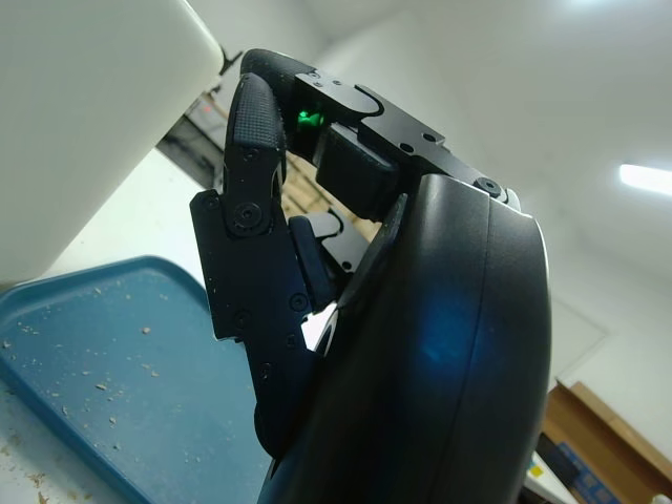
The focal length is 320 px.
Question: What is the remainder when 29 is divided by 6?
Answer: The remainder is 5

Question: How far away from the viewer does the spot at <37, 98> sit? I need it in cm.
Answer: 11.5 cm

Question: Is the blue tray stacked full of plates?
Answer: No, the tray holds only small scattered crumbs or flakes.

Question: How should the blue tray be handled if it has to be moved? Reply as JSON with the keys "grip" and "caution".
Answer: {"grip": "hold it by the raised rim", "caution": "keep it level so the loose bits do not spill"}

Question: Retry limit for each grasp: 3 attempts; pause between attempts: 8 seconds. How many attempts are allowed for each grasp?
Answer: 3 attempts

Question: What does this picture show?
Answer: A black robotic gripper with jointed fingers is seen up close in a bright room, with a blue tray dotted with small bits on a white surface beside it.

